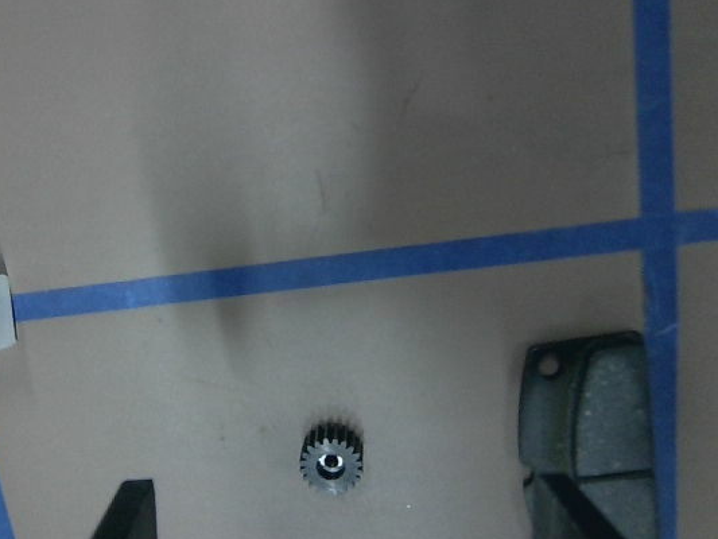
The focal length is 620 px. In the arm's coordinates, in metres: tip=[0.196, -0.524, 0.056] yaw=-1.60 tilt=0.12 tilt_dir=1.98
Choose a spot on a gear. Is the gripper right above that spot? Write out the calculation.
Gear: at (332, 456)
Where the gripper would land: (347, 406)
Error right in the image ≈ -0.006 m
Error up in the image ≈ -0.017 m
Image right, in the arm's axes = (cos(yaw), sin(yaw)) = (cos(-1.60), sin(-1.60)) = (-0.029, -1.000)
Image up, in the arm's axes = (-sin(yaw), cos(yaw)) = (1.000, -0.029)
Move = error right · image right + error up · image up = -0.006 · (-0.029, -1.000) + (-0.017) · (1.000, -0.029) = (-0.017, 0.006) m
New position = tip + move = (0.196, -0.524) + (-0.017, 0.006) = (0.179, -0.518) m
Distance to move = √((-0.017)² + 0.006²) = 0.018 m
Lined up (within 0.02 m)? 0.018 < 0.02, so yes
